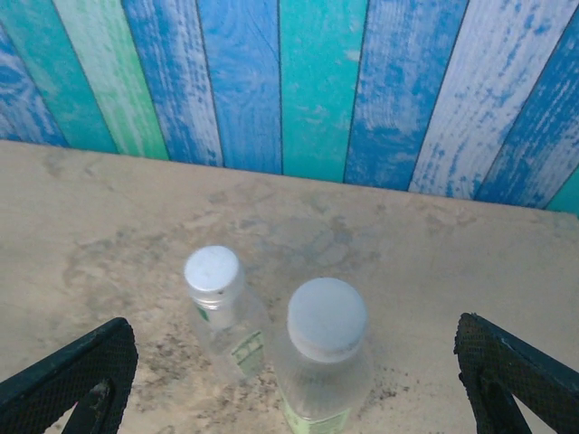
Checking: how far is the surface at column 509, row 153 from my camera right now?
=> 446 mm
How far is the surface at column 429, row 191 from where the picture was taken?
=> 518 mm
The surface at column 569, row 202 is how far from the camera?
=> 480 mm
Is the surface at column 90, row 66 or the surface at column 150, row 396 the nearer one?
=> the surface at column 150, row 396
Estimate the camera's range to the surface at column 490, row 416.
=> 79 mm
